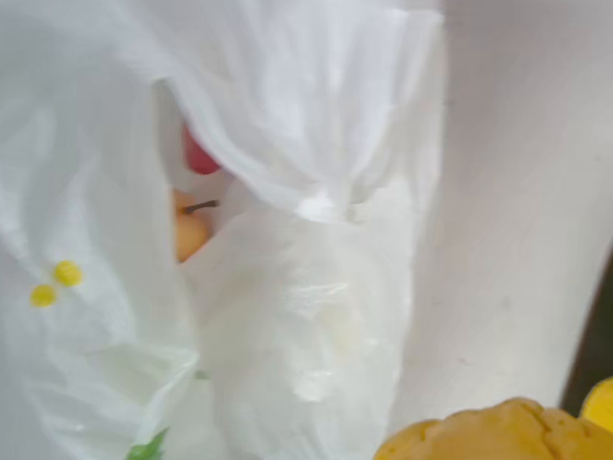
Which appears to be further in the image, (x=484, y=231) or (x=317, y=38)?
(x=484, y=231)

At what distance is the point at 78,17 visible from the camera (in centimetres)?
24.8

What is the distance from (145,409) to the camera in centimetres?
28.6

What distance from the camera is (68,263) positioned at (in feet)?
0.871

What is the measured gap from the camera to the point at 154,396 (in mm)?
279

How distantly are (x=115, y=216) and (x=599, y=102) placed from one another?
0.247m

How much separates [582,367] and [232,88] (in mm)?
191

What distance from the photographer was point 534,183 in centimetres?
26.0

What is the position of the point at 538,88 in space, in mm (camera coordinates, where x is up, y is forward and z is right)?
(77, 273, 133)

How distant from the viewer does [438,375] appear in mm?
265

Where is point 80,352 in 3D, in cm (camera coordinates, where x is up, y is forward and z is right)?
(-5.4, 28.8, -10.1)

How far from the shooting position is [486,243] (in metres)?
0.268

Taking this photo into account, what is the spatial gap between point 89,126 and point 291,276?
0.131 m

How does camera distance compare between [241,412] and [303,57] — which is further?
[241,412]

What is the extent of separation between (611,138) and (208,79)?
19.7 centimetres

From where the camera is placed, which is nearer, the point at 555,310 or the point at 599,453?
the point at 599,453

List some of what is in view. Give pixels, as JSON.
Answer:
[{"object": "small orange fruit", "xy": [190, 230]}]

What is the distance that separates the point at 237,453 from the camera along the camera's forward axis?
31.3 centimetres
